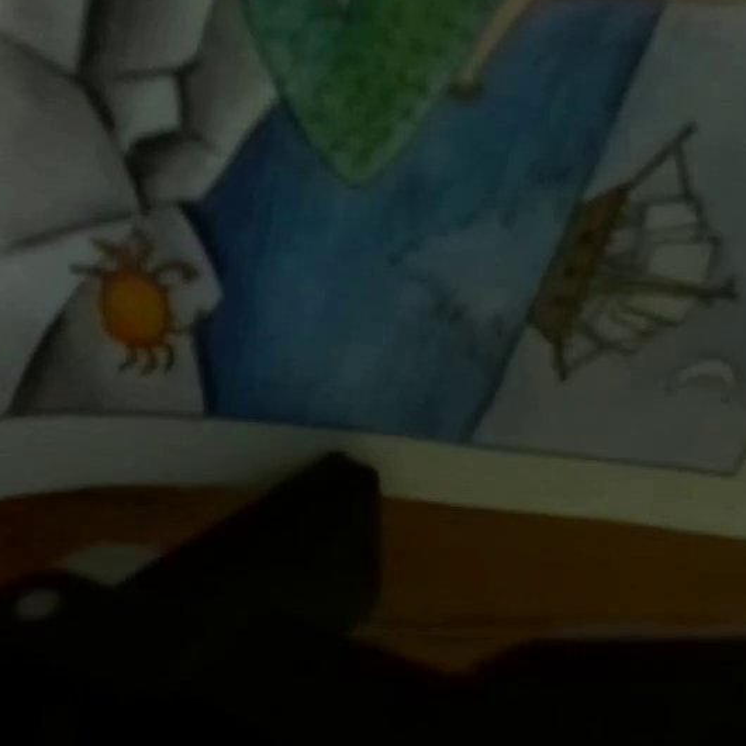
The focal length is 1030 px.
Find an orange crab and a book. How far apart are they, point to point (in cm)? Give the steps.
Orange crab: pixel (135, 310), depth ≈ 11.9 cm
Book: pixel (468, 120), depth ≈ 11.6 cm
Offset in the image plane ≈ 4.4 cm
Depth offset = 11.9 − 11.6 = 0.3 cm
Distance = √(offset in the image plane² + depth offset²) = √(4.4² + 0.3²) = 4.4 cm
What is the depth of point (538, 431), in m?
0.145
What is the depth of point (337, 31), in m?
0.107
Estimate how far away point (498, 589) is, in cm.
17.9
